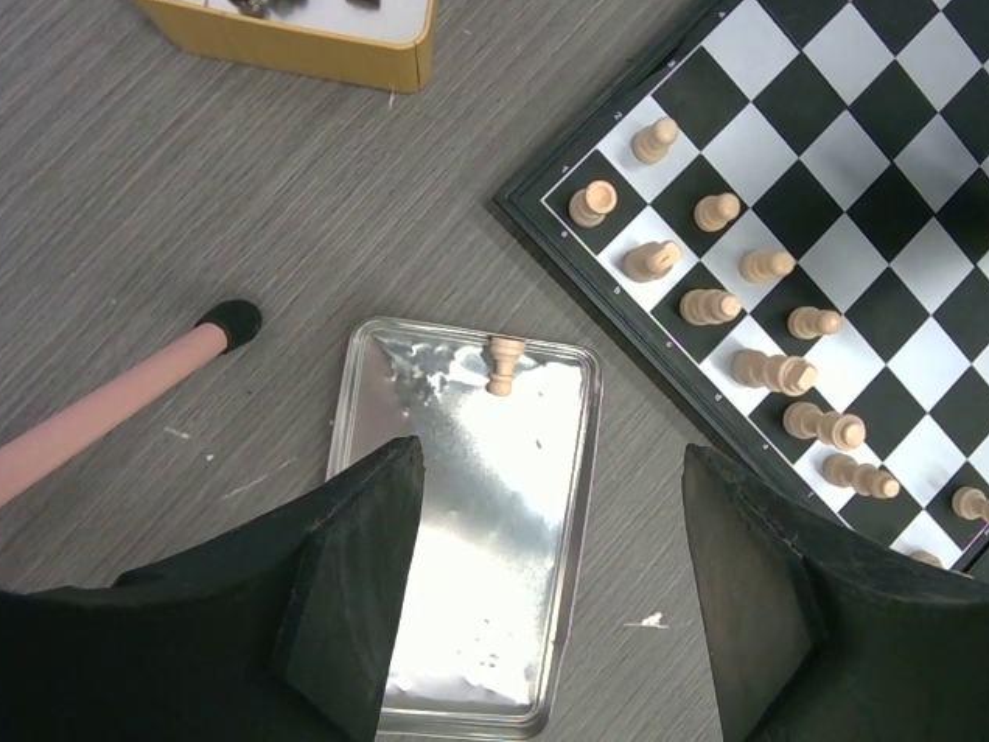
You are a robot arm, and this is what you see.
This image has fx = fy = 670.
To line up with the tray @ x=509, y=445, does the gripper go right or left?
left
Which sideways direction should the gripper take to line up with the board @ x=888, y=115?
right
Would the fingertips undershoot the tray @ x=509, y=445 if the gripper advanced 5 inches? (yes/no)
No
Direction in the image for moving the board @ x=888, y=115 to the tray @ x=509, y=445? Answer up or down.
down
